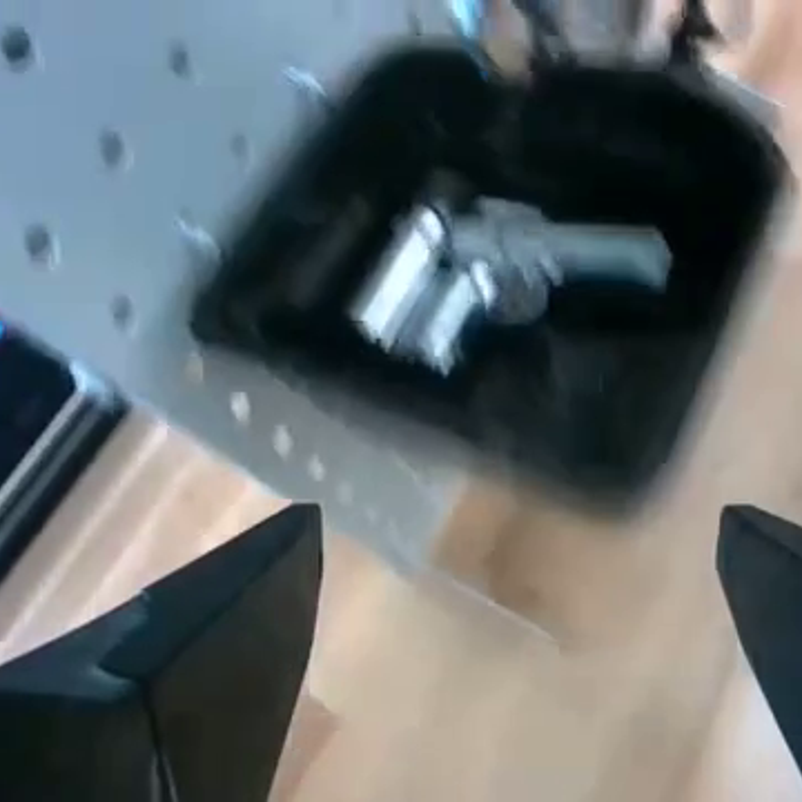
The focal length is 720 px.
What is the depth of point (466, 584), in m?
0.348
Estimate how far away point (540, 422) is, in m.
0.168
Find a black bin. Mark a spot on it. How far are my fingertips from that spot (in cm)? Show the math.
Where the fingertips would meet: at (525, 534), depth ≈ 11.0 cm
Black bin: at (613, 145), depth ≈ 18.0 cm
Forward = object depth − fingertip depth = 18.0 − 11.0 = 7.0 cm
Right of the fingertips ≈ 2.9 cm
Down from the fingertips ≈ -8.4 cm
Straight-line distance = √(forward² + right² + down²) = √(7.0² + 2.9² + (-8.4)²) = 11.3 cm
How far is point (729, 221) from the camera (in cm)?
16.4
